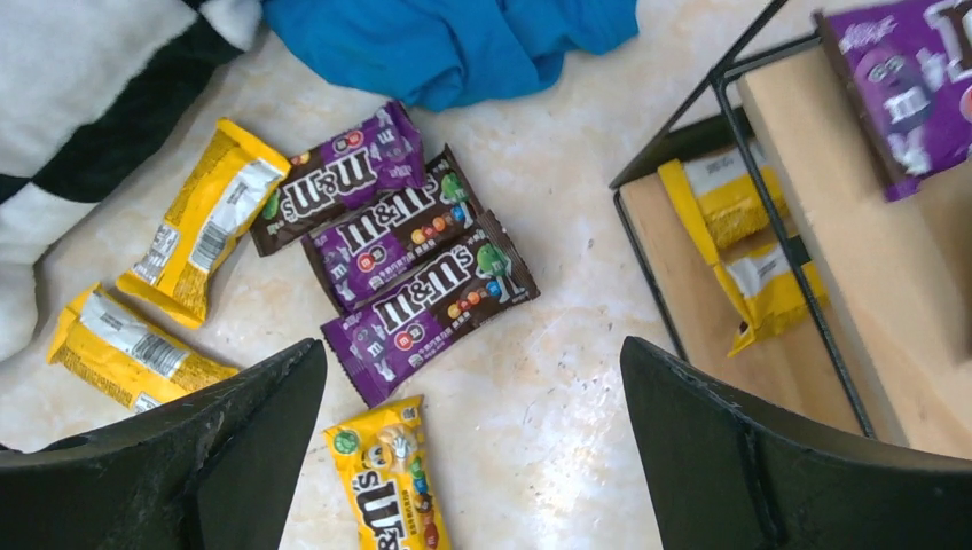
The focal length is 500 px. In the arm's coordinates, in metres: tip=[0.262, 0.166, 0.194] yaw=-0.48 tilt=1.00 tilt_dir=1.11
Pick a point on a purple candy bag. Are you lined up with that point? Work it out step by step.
Purple candy bag: at (362, 165)
Where the gripper would land if lowered straight down: (488, 344)
Offset right in the picture ≈ -0.078 m
Offset up in the picture ≈ 0.111 m
Picture right, in the arm's axes = (cos(yaw), sin(yaw)) = (cos(-0.48), sin(-0.48)) = (0.887, -0.462)
Picture up, in the arm's axes = (-sin(yaw), cos(yaw)) = (0.462, 0.887)
Move = offset right × picture right + offset up × picture up = -0.078 × (0.887, -0.462) + 0.111 × (0.462, 0.887) = (-0.018, 0.134) m
Target = tip + move = (0.262, 0.166) + (-0.018, 0.134) = (0.244, 0.300) m
Length of the move = √((-0.018)² + 0.134²) = 0.135 m
Lined up (within 0.02 m)? 0.135 ≥ 0.02, so no
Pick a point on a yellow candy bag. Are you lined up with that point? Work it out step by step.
Yellow candy bag: at (237, 174)
Where the gripper would land if lowered straight down: (488, 344)
Offset right in the picture ≈ -0.160 m
Offset up in the picture ≈ 0.107 m
Picture right, in the arm's axes = (cos(yaw), sin(yaw)) = (cos(-0.48), sin(-0.48)) = (0.887, -0.462)
Picture up, in the arm's axes = (-sin(yaw), cos(yaw)) = (0.462, 0.887)
Move = offset right × picture right + offset up × picture up = -0.160 × (0.887, -0.462) + 0.107 × (0.462, 0.887) = (-0.092, 0.169) m
Target = tip + move = (0.262, 0.166) + (-0.092, 0.169) = (0.170, 0.335) m
Length of the move = √((-0.092)² + 0.169²) = 0.192 m
Lined up (within 0.02 m)? 0.192 ≥ 0.02, so no
